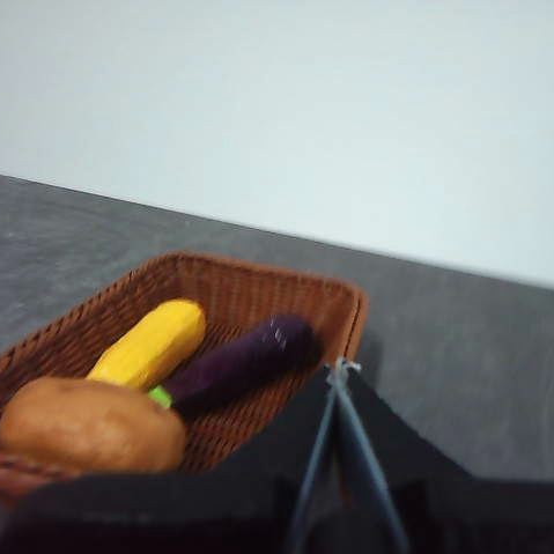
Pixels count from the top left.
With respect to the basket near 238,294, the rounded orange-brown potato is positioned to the left in the frame.
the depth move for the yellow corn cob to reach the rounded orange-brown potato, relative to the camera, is closer
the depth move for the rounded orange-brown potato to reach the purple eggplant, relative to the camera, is farther
